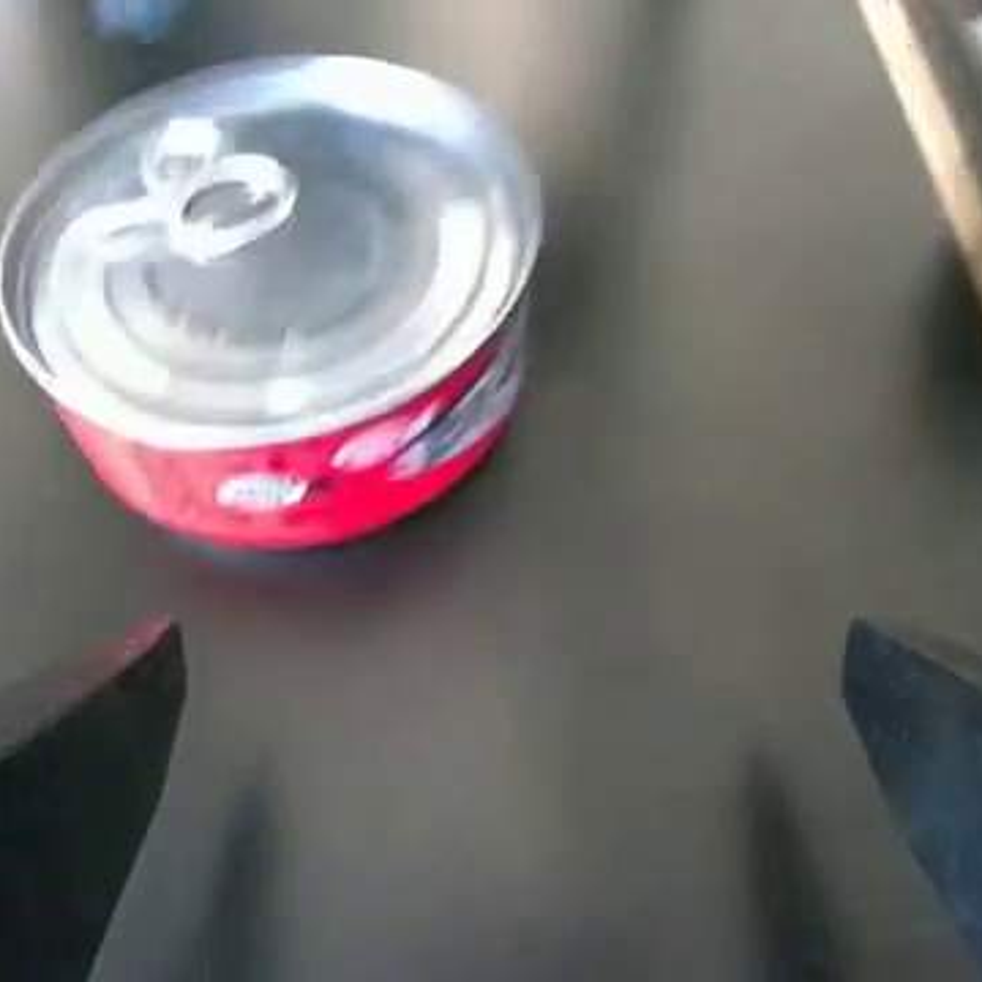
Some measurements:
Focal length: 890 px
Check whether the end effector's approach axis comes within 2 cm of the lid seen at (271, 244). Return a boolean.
False
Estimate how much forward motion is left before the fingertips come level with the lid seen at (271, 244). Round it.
3 cm
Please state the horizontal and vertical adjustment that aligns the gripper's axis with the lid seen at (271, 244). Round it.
Left: 3 cm and up: 5 cm
